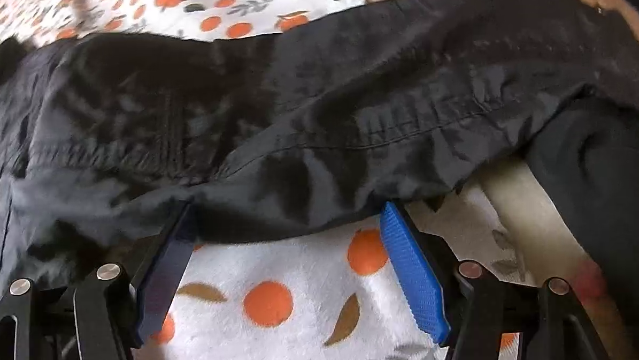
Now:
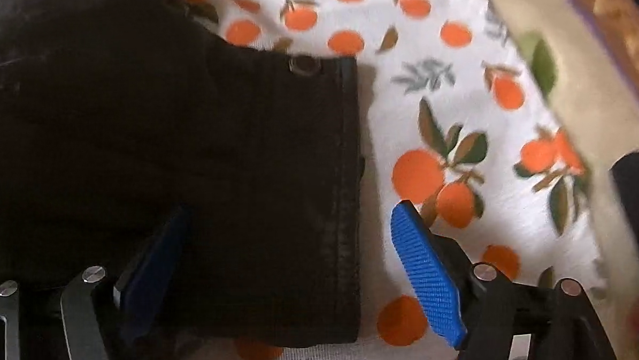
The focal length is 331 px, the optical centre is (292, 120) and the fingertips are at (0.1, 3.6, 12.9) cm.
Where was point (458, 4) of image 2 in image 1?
[335, 9]
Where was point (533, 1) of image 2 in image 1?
out of view
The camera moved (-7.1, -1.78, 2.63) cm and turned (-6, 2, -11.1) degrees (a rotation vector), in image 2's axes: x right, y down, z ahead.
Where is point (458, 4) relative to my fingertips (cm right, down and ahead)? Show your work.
Same point in image 1: (335, 9)
Lens distortion: too large to triangulate
Depth ≈ 19.1 cm
Right of the camera ≈ 11.1 cm
Down from the camera ≈ -7.7 cm
From the fingertips = (right, down, depth) - fingertips = (11.1, -7.7, 19.1) - (0.1, 3.6, 12.9) = (11.0, -11.3, 6.2) cm
Between the fingers? no
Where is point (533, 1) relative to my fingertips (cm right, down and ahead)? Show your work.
Same point in image 1: out of view, so can't triangulate
Depth ≈ 18.3 cm
Right of the camera ≈ 17.6 cm
Down from the camera ≈ -8.7 cm
From the fingertips = (right, down, depth) - fingertips = (17.6, -8.7, 18.3) - (0.1, 3.6, 12.9) = (17.5, -12.3, 5.4) cm
Between the fingers? no
